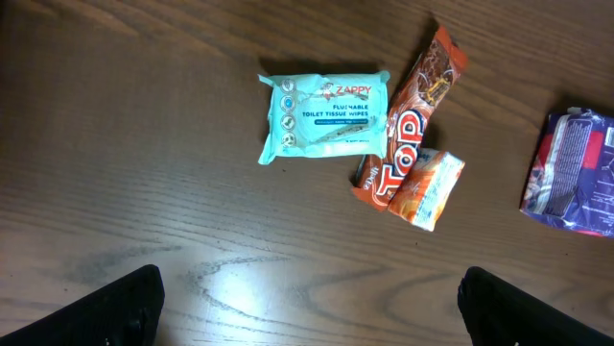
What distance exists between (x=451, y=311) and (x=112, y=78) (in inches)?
17.25

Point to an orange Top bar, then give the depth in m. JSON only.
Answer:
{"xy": [413, 125], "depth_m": 0.297}

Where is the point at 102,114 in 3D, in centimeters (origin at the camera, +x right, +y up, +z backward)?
(-17.8, 5.1, -26.5)

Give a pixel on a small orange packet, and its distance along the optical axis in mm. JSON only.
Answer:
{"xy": [427, 187], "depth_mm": 287}

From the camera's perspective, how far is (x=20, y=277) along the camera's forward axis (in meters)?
0.27

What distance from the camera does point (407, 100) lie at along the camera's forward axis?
11.57 inches

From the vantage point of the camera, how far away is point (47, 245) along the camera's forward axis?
27.3 cm

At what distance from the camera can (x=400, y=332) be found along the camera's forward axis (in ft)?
1.21

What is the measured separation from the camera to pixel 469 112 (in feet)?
1.11

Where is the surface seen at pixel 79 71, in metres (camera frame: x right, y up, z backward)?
(-0.192, 0.085, -0.256)

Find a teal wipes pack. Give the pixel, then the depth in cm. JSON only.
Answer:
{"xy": [323, 114], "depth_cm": 27.5}

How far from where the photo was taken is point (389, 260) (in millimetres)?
348

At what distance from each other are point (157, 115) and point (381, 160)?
0.21 m

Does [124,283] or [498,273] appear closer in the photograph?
[124,283]

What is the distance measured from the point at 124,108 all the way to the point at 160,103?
0.03 m

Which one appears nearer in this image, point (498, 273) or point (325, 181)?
point (325, 181)

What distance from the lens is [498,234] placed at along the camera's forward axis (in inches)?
14.72

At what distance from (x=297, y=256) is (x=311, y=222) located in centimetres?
3.8

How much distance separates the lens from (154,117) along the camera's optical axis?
27.4 centimetres

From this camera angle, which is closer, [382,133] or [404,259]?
[382,133]
